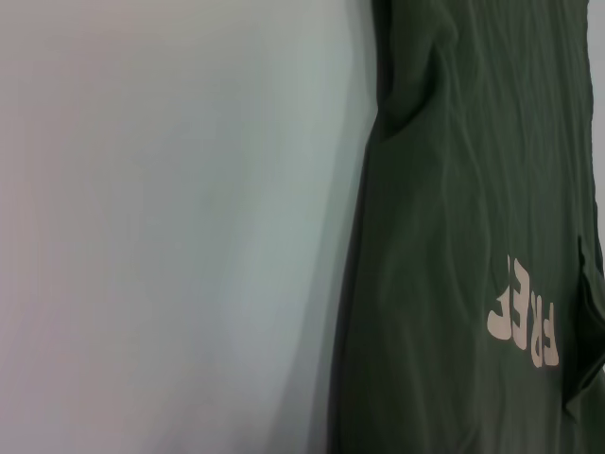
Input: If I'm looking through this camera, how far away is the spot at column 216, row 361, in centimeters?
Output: 14.1 cm from the camera.
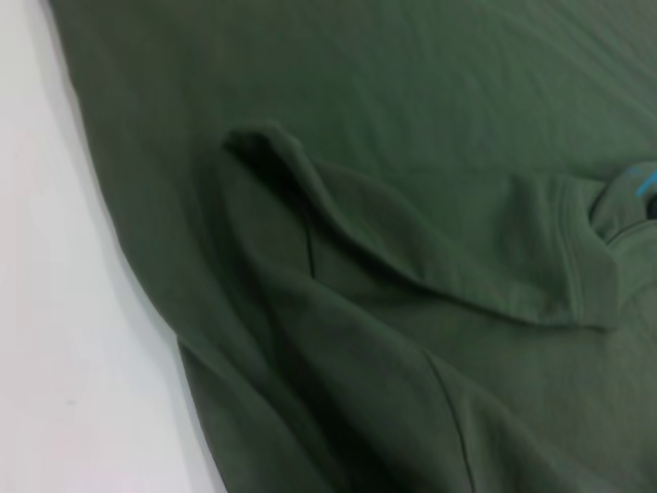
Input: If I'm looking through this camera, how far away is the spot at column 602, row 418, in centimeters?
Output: 27.3 cm from the camera.
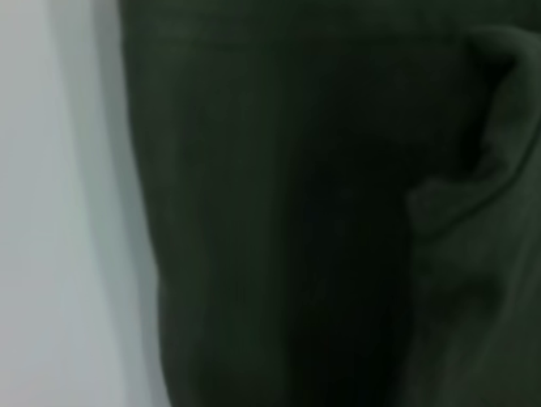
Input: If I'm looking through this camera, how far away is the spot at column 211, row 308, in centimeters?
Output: 17.4 cm from the camera.
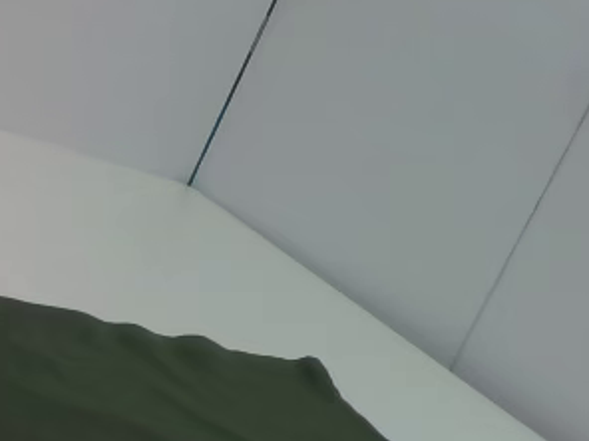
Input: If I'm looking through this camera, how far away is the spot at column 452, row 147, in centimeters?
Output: 113.4 cm from the camera.
